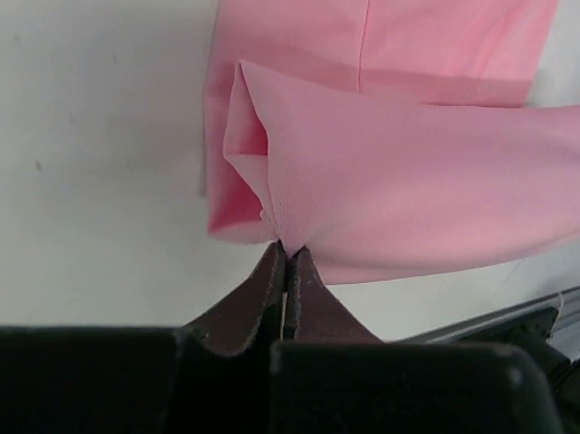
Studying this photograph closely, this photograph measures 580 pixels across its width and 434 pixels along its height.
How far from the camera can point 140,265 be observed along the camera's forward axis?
236 millimetres

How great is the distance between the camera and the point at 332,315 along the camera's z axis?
0.088m

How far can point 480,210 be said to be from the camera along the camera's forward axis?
19.9 centimetres

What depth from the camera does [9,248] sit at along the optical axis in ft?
0.652

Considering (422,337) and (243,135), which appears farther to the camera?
(422,337)

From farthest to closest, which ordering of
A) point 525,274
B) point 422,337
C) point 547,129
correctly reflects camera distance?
point 525,274, point 422,337, point 547,129

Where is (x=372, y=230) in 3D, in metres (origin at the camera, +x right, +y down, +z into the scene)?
(0.031, 0.005, 0.164)

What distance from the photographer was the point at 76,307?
0.228 m

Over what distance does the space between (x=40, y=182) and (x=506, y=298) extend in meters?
0.471

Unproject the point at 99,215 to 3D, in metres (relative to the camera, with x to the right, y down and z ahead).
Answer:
(-0.090, -0.001, 0.213)

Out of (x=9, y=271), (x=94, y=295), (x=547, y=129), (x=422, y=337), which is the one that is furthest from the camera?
(x=422, y=337)

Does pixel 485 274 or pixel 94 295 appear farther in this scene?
pixel 485 274

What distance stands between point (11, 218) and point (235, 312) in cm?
15.2

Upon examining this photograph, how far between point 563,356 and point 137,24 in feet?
1.721

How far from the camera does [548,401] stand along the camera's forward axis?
0.032 m

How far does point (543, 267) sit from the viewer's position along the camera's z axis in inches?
19.97

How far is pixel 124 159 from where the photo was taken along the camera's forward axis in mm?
207

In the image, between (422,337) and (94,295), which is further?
(422,337)

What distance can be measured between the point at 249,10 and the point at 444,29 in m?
0.130

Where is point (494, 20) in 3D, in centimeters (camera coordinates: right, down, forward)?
(13.9, -13.3, 28.7)

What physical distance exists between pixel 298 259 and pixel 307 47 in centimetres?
13.7

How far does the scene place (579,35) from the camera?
34.8 cm

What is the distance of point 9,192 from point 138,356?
0.189m
